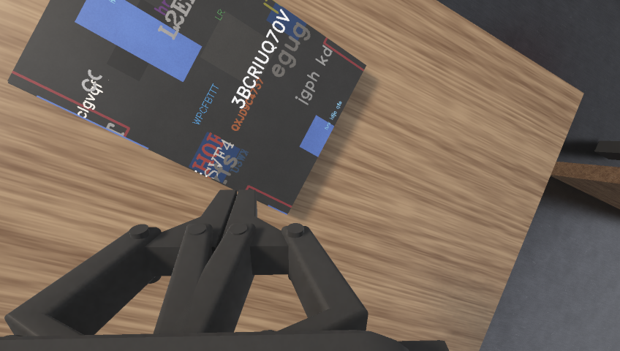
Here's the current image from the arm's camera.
What's the range from the camera to the book at pixel (197,83)? Around 19.5 centimeters
what is distance between the spot at pixel (430,308) and the book at pixel (197,83) Around 26.9 centimeters
What depth does the camera see the spot at pixel (216,21) at? Around 19.3 centimeters
What's the straight distance from the spot at pixel (313,197) over to the spot at pixel (216,21)? Around 13.6 centimeters
Tell me if the spot at pixel (554,61) is nearer to the camera than 46 centimeters. (Y/N) N
The spot at pixel (458,105) is it farther from camera than the spot at pixel (99,150)? (Y/N) Y
